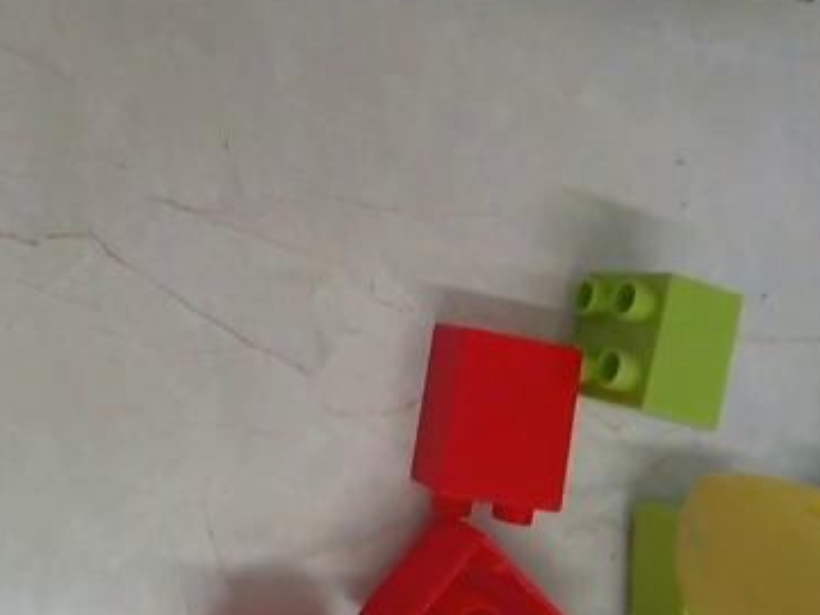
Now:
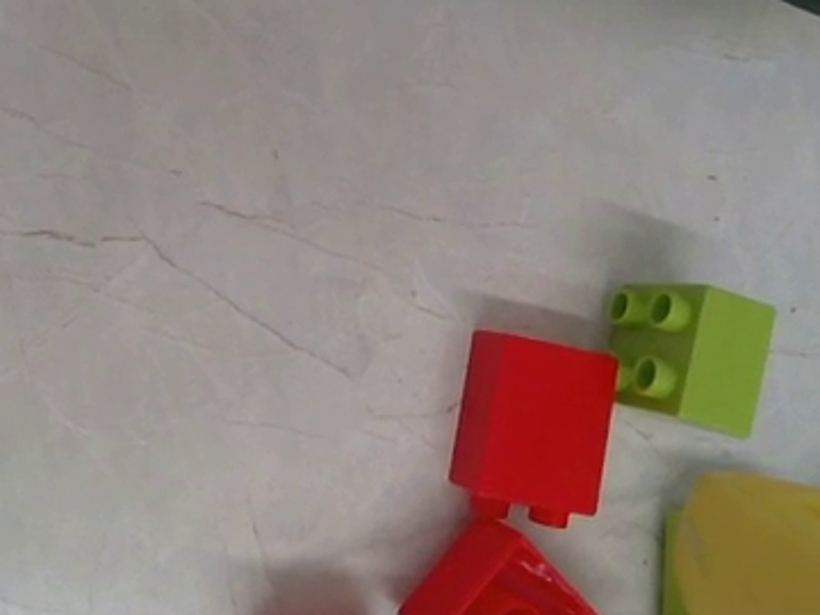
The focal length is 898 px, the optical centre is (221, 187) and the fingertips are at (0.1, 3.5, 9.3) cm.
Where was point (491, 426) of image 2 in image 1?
[453, 422]
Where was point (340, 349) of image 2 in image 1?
[296, 346]
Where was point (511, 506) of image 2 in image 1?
[474, 504]
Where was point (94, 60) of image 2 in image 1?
[35, 51]
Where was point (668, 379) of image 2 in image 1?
[632, 371]
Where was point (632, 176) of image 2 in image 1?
[597, 161]
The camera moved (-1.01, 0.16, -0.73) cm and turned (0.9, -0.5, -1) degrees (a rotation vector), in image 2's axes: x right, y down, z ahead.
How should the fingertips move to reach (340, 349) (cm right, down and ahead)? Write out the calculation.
Same point in image 1: (296, 346)
Lens distortion: small
Without the rotation = (296, 346) rotated by (-0.9, 0.5, 1) degrees = (301, 362)
Disparity in x = 301 - 340 = -39 px
Pixels from centre = 301 - 221 = 80 px
Depth = (focal length * move right - pixels from centre * move ahead) / disparity = (898 * (-1.01) - 80 * (-0.73)) / (-39) = (-906.98 - (-58.4)) / (-39) = -848.58 / (-39) = 21.8 cm
Right of the camera = (x - centre x) * depth / focal length = (340 - 221) * 21.8 / 898 = 2.9 cm
Down from the camera = (y - centre y) * depth / focal length = (349 - 187) * 21.8 / 898 = 3.9 cm
From the fingertips = (right, down, depth) - fingertips = (2.9, 3.9, 21.8) - (0.1, 3.5, 9.3) = (2.8, 0.4, 12.5) cm
Between the fingers? no
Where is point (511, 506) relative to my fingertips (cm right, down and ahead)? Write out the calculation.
Same point in image 1: (474, 504)
Lens distortion: small
Without the rotation = (474, 504) rotated by (-0.9, 0.5, 1) degrees = (478, 525)
Disparity in x = 478 - 511 = -33 px
Pixels from centre = 478 - 221 = 257 px
Depth = (focal length * move right - pixels from centre * move ahead) / disparity = (898 * (-1.01) - 257 * (-0.73)) / (-33) = (-906.98 - (-187.61)) / (-33) = -719.37 / (-33) = 21.8 cm
Right of the camera = (x - centre x) * depth / focal length = (511 - 221) * 21.8 / 898 = 7.0 cm
Down from the camera = (y - centre y) * depth / focal length = (506 - 187) * 21.8 / 898 = 7.7 cm
From the fingertips = (right, down, depth) - fingertips = (7.0, 7.7, 21.8) - (0.1, 3.5, 9.3) = (6.9, 4.2, 12.5) cm
Between the fingers? no
